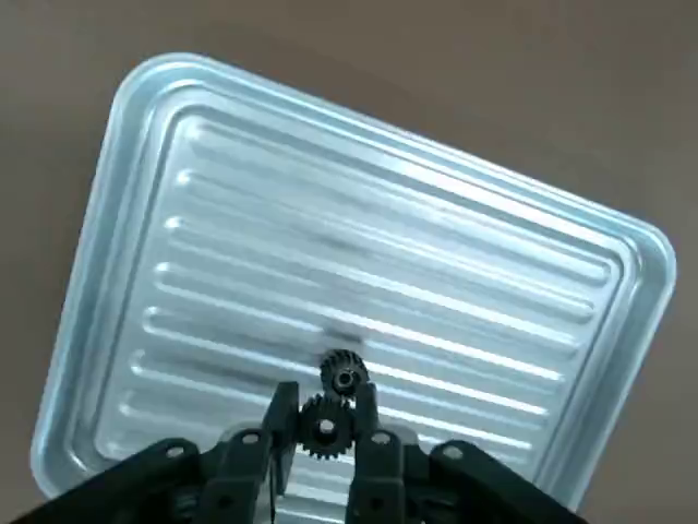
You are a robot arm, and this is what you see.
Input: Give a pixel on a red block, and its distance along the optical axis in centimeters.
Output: not in the image
Input: Let me check the distance from pixel column 572, row 21 to pixel column 118, row 478. [centimeters]
Output: 23.2
Input: How far apart are pixel column 44, row 332 and the tray seen at column 360, row 262 in real space, point to point? [centimeters]
Output: 14.0
